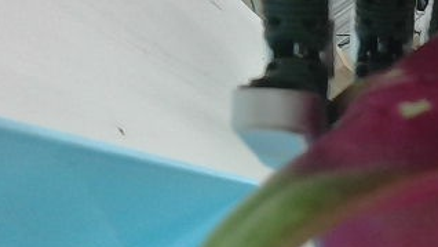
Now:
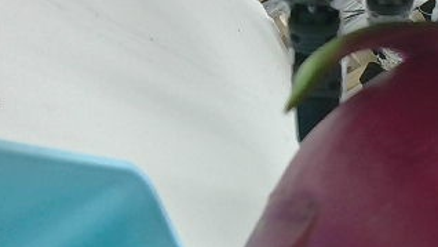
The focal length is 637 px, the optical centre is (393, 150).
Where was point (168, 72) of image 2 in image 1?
[219, 102]
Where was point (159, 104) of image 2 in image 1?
[217, 130]
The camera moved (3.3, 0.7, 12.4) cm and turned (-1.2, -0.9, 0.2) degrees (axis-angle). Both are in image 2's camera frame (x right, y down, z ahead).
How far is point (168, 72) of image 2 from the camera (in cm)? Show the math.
Same point in image 1: (219, 102)
Lens distortion: small
Without the rotation = (219, 102) rotated by (1.2, 0.9, -0.2) degrees = (229, 89)
Disparity in x = 229 − 168 = 61 px
Pixels from centre = 229 − 393 = -164 px
Depth = (focal length × move right − pixels from centre × move ahead) / disparity = (637 × 3.3 − (-164) × 12.4) / 61 = (2102.1 − (-2033.6)) / 61 = 4135.7 / 61 = 67.8 cm
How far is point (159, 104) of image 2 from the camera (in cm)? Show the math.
Same point in image 1: (217, 130)
Lens distortion: small
Without the rotation = (217, 130) rotated by (1.2, 0.9, -0.2) degrees = (227, 117)
Disparity in x = 227 − 159 = 68 px
Pixels from centre = 227 − 393 = -166 px
Depth = (focal length × move right − pixels from centre × move ahead) / disparity = (637 × 3.3 − (-166) × 12.4) / 68 = (2102.1 − (-2058.4)) / 68 = 4160.5 / 68 = 61.2 cm
